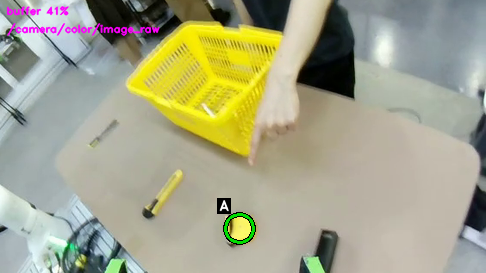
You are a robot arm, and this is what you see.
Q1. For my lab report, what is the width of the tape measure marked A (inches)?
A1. 2.5 inches

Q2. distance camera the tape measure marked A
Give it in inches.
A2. 23.9 inches

